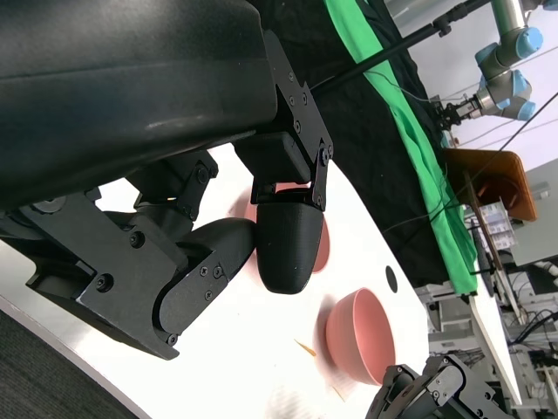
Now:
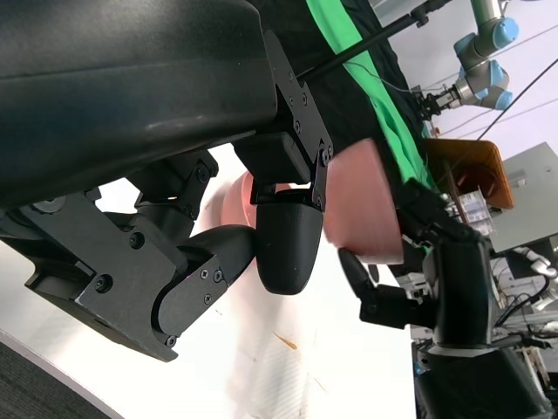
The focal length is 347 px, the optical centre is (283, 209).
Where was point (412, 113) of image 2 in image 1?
[432, 123]
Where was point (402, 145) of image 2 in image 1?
[421, 154]
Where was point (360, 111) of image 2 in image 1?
[380, 120]
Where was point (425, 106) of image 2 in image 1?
[445, 115]
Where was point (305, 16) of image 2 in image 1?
[327, 25]
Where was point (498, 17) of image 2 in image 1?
[521, 26]
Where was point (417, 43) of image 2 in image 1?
[437, 54]
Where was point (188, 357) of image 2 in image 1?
[211, 359]
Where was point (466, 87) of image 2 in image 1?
[487, 97]
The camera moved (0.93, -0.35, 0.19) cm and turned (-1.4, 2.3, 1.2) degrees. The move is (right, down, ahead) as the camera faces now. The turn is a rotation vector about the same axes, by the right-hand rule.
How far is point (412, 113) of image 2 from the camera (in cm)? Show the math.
In image 1: (432, 123)
Lens distortion: small
Without the rotation = (432, 123) rotated by (1.4, -2.3, -1.2) degrees = (415, 112)
Disparity in x = 415 - 412 = 3 px, too small to triangulate
Depth ~ 123.7 cm
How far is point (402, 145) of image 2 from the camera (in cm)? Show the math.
In image 1: (421, 154)
Lens distortion: small
Without the rotation = (421, 154) rotated by (1.4, -2.3, -1.2) degrees = (404, 143)
Disparity in x = 404 - 402 = 2 px, too small to triangulate
Depth ~ 96.8 cm
